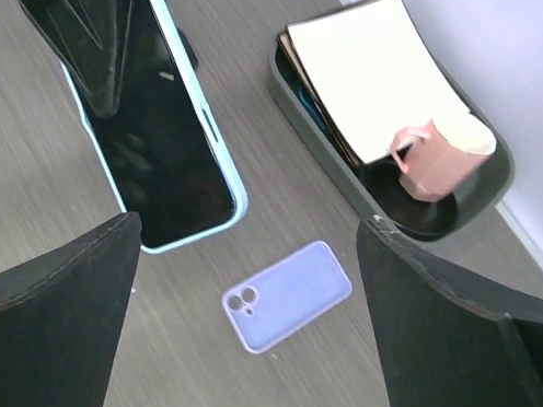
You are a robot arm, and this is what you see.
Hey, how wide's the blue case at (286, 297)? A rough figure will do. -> 8 cm.
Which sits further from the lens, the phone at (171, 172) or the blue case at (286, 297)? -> The blue case.
